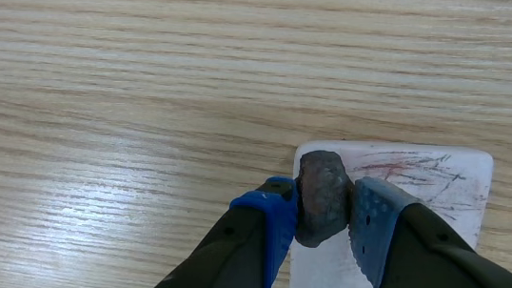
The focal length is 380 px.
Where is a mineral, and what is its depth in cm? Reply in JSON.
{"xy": [322, 192], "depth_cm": 13.3}
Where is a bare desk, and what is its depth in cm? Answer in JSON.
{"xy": [165, 67], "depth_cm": 12.1}
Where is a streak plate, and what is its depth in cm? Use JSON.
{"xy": [423, 192], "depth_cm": 11.8}
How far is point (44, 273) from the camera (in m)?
0.16
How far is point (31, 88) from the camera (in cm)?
13.0
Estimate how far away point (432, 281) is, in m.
0.09
